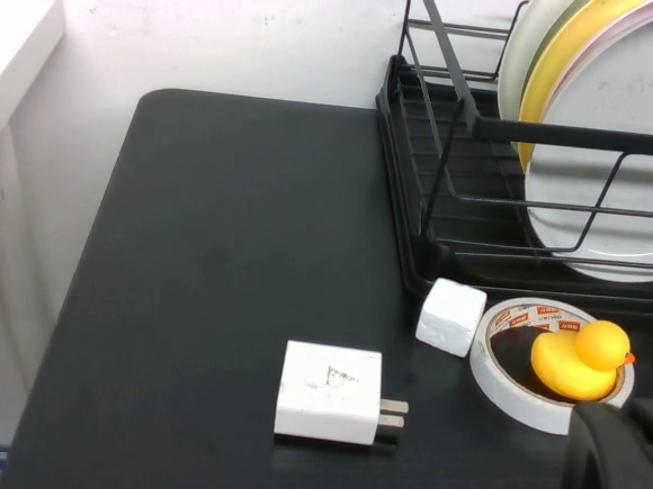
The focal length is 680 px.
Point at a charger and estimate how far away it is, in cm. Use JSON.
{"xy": [329, 396], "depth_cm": 35.0}
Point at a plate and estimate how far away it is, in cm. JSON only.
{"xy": [638, 84], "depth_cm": 44.8}
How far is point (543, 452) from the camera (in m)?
0.381
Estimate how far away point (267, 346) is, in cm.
41.5
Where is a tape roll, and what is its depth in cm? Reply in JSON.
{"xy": [546, 415], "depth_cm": 38.2}
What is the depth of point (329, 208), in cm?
54.7
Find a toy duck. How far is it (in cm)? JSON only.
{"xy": [577, 364], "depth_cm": 39.7}
